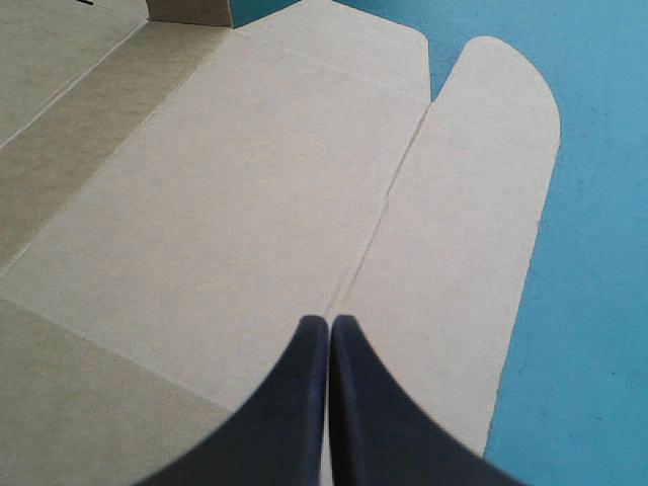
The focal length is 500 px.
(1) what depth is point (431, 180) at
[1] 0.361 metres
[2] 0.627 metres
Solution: 1
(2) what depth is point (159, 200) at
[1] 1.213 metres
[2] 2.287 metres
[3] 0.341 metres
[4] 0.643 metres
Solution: 3
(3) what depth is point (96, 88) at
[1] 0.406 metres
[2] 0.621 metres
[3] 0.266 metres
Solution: 1
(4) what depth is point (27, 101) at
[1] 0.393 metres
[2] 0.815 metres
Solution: 1
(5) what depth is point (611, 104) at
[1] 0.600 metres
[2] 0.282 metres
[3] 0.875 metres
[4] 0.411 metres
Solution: 4
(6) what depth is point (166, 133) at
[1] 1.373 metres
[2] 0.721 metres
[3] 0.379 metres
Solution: 3
